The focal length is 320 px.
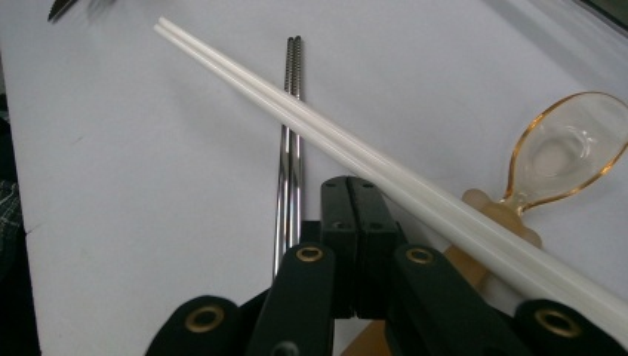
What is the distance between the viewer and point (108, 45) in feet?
0.583

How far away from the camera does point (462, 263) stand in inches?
3.26

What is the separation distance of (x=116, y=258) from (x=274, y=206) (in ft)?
0.220

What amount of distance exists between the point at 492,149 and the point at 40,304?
18.5cm

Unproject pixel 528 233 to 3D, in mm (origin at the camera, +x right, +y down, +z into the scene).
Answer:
(68, 17, 100)

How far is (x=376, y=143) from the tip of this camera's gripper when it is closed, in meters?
0.033

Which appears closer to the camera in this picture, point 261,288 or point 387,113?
point 261,288

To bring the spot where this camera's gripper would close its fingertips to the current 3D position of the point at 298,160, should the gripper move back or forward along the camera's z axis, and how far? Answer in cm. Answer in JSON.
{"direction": "forward", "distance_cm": 1.9}

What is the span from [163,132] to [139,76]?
4.1 centimetres

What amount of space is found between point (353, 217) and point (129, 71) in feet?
0.502

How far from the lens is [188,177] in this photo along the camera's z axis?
0.137 m

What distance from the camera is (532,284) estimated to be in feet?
0.245

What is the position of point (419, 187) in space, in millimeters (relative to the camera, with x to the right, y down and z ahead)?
(28, 2, 86)

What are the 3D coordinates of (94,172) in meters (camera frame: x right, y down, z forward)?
(-0.100, -0.003, 0.146)

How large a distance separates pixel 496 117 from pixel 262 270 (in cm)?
10.8

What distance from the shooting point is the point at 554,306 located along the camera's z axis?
5.5 centimetres

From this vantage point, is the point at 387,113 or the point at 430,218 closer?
the point at 430,218

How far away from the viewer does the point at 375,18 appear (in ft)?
0.513

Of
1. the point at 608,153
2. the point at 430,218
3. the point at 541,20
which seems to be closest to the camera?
the point at 430,218

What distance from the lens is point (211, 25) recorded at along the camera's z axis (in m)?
0.172

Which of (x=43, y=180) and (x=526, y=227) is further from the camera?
(x=43, y=180)

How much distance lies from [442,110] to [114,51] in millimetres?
173

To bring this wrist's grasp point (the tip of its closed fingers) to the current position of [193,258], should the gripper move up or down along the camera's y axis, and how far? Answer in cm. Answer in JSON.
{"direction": "down", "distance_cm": 2.2}

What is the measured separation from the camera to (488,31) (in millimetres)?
144

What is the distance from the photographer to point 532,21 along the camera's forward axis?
5.60 inches

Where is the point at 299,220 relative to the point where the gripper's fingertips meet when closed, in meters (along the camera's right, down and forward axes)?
(-0.014, 0.007, 0.009)

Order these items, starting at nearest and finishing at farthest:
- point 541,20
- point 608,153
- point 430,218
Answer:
point 430,218 < point 608,153 < point 541,20
